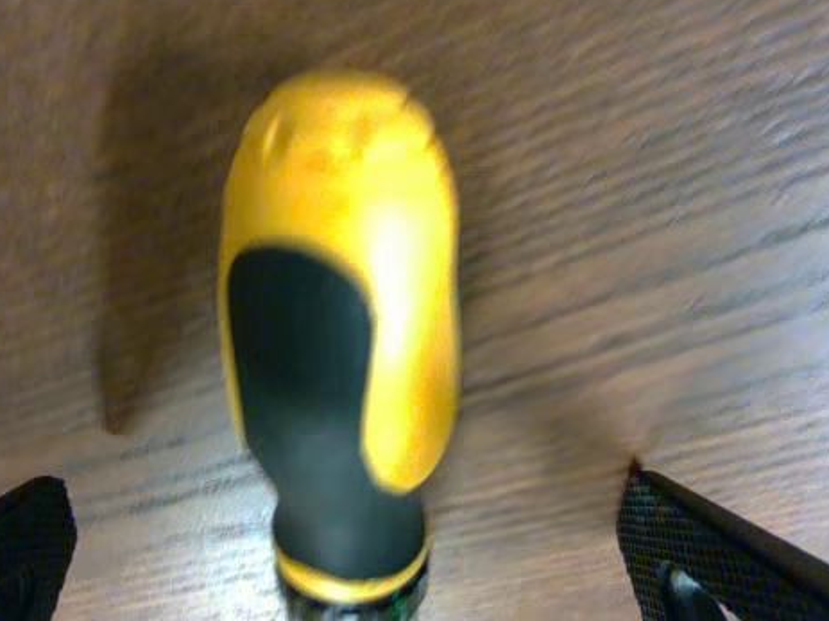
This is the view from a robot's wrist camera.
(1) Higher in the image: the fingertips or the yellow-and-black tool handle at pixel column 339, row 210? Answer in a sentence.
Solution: The yellow-and-black tool handle at pixel column 339, row 210 is higher in the image.
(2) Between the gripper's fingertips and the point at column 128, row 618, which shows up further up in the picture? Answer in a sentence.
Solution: The gripper's fingertips are further up in the picture.
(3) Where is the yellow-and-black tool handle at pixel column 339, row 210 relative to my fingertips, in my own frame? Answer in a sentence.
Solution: Along the gripper's own axes, the yellow-and-black tool handle is offset from the fingertips by 0 millimetres left, 55 millimetres up and 15 millimetres back.
